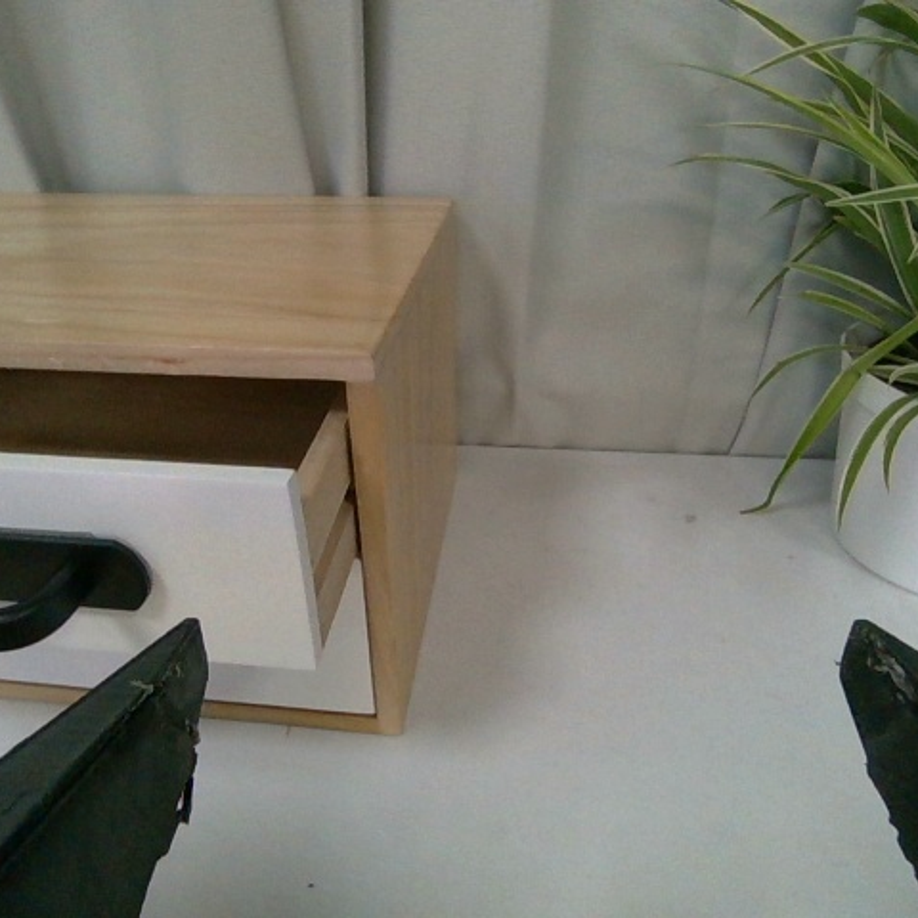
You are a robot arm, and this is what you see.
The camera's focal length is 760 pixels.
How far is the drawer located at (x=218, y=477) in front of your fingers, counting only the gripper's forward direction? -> Approx. 4.7 inches.
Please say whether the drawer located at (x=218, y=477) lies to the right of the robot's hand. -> No.
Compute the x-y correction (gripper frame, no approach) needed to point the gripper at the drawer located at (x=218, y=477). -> Left 3.0 inches / down 1.8 inches.
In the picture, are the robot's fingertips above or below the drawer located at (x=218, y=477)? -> Below.
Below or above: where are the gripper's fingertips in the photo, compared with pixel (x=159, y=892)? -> Above.
